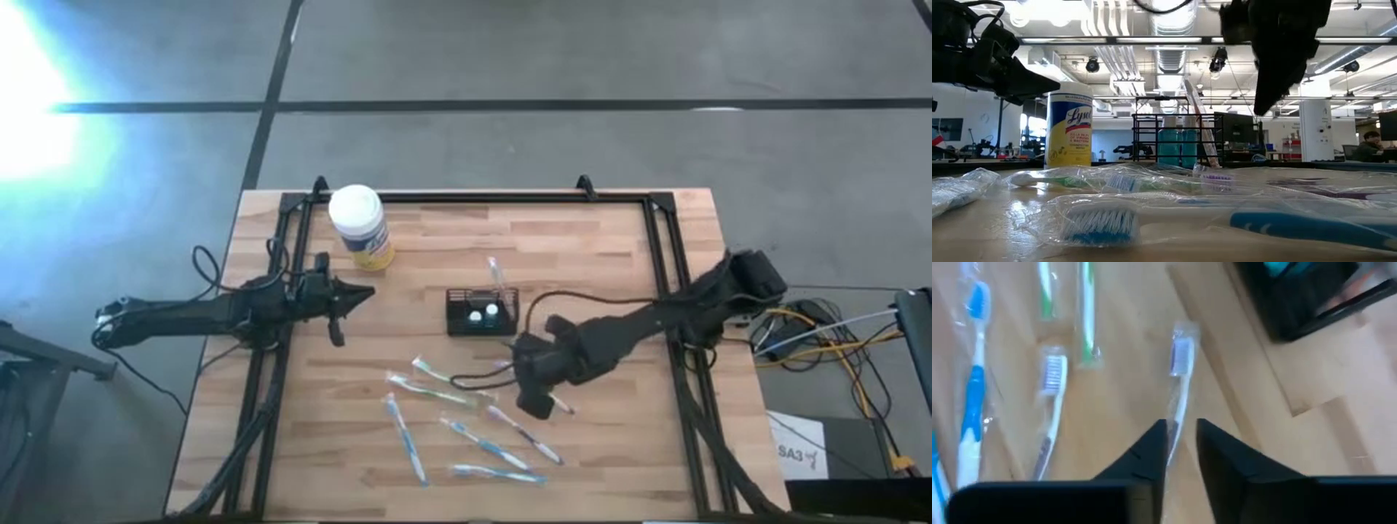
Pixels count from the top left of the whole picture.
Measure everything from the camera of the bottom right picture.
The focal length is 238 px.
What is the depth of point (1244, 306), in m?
0.200
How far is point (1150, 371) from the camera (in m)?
0.203
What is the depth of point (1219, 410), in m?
0.205
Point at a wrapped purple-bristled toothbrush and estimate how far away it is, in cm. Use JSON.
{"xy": [1179, 393], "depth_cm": 20.4}
